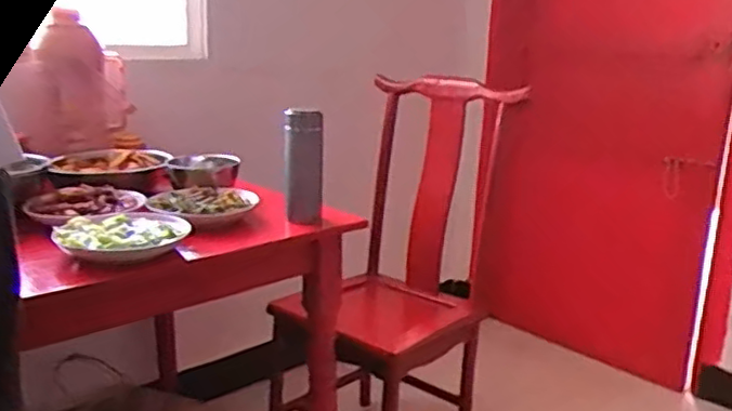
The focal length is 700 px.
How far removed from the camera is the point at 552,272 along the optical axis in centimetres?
253.0

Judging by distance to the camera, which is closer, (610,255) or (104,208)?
(104,208)

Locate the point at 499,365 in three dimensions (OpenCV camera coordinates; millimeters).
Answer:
(415, 495, 2178)

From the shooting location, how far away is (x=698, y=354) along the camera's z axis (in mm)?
2111

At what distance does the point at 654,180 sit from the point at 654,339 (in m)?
0.58

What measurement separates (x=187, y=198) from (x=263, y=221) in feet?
0.46

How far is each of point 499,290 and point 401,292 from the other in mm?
706

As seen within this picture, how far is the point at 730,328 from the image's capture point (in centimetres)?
205.5

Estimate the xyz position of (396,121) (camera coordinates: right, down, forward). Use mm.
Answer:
(75, -205, 1714)

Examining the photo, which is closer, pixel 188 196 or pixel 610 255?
pixel 188 196

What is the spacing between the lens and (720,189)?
2072mm

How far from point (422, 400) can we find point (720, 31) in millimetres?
1431

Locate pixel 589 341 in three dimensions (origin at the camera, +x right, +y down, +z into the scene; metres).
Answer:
(0.814, 0.495, 2.558)

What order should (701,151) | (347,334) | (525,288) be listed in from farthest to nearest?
(525,288) > (701,151) > (347,334)

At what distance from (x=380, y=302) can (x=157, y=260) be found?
893 millimetres

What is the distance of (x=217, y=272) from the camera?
42.69 inches

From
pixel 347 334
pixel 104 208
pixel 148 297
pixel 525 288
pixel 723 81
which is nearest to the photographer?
pixel 148 297

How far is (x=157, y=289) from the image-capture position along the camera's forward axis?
3.263 ft

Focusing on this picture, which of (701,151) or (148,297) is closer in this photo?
(148,297)

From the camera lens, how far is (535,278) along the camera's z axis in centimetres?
250.1

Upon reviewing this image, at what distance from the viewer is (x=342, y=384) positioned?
6.388 feet

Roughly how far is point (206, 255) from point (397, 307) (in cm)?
78.3

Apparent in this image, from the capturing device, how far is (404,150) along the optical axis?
1.77 m
